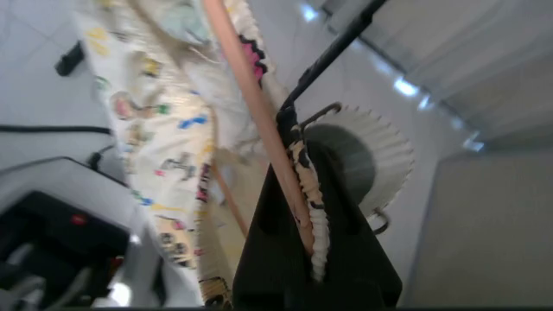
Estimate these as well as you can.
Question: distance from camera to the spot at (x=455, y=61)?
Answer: around 1.28 m

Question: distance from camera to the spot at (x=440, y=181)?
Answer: around 1.43 m

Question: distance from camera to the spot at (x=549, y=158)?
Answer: around 1.08 m

